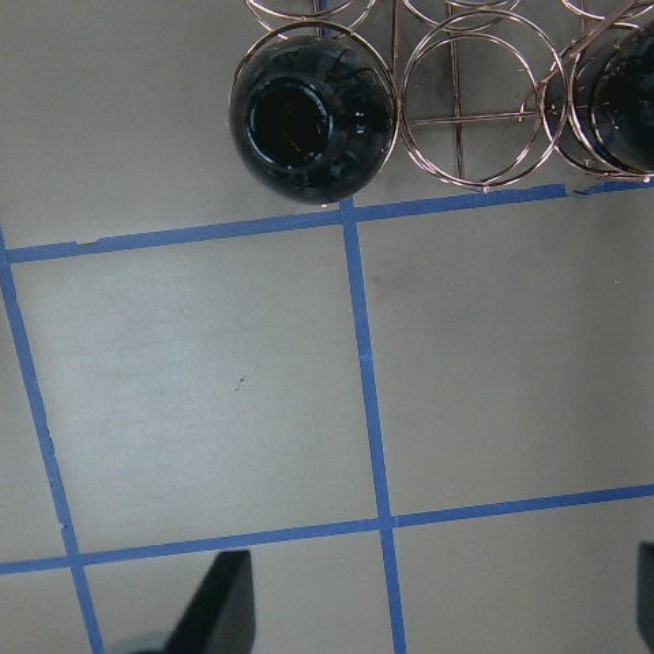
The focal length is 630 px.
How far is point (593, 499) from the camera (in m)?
0.495
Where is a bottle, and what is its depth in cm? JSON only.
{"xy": [314, 108], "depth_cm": 18.2}
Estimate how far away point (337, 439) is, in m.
0.477
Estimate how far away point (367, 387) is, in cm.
46.9
